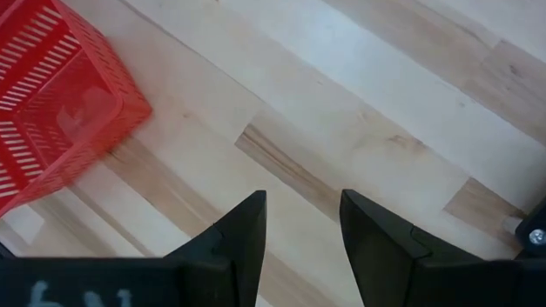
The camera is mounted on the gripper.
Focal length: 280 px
range to the red basket at [48, 100]: 0.269 meters
range the surface at [52, 198] to the surface at [205, 140]: 0.172 meters
estimated depth of the surface at [52, 198]: 0.275 meters
